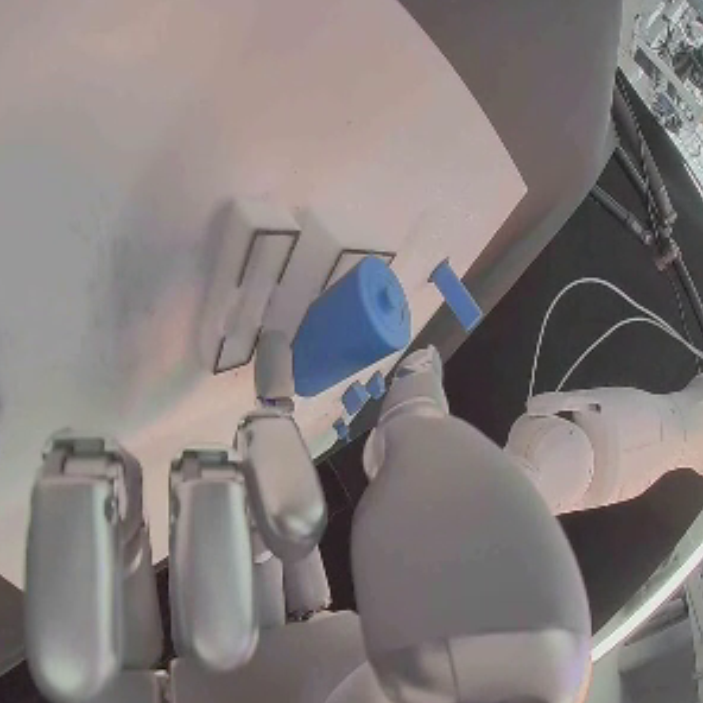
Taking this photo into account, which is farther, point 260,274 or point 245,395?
point 245,395

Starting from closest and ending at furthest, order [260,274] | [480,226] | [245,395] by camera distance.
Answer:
[260,274] → [245,395] → [480,226]

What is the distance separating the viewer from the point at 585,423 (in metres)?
0.297

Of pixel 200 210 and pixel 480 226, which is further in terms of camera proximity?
pixel 480 226

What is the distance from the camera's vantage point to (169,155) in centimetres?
6.9

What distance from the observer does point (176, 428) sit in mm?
147

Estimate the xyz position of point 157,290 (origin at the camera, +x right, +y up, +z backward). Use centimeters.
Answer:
(-6.1, 1.8, -9.2)

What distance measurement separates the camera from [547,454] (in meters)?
0.287

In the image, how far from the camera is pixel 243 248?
0.094 meters

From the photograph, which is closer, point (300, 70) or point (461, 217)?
point (300, 70)

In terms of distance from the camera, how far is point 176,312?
10.3cm

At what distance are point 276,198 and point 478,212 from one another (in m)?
0.180

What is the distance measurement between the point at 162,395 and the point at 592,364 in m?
0.758

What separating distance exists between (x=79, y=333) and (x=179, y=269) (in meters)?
0.035

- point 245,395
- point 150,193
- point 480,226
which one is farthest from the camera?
point 480,226

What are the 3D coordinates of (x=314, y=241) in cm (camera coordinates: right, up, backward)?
(-1.3, 3.1, -11.2)

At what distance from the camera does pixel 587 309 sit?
58.3 cm

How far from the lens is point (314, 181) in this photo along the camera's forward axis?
4.35 inches

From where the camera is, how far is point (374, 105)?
10.4 cm

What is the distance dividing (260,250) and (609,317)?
0.735 metres

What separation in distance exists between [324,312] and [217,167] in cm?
5.8

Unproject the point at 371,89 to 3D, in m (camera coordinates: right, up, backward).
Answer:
(0.007, 0.072, -0.099)

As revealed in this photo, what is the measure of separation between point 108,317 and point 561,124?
1.043ft
